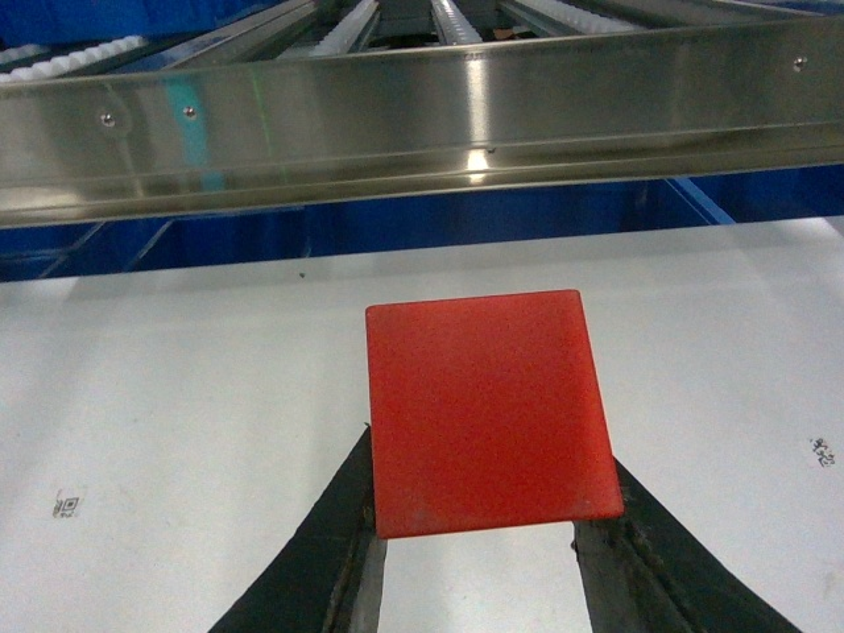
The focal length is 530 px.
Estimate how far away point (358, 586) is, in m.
0.068
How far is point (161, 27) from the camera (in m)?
0.763
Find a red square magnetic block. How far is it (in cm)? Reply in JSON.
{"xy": [491, 438], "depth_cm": 7.4}
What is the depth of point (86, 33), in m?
0.763
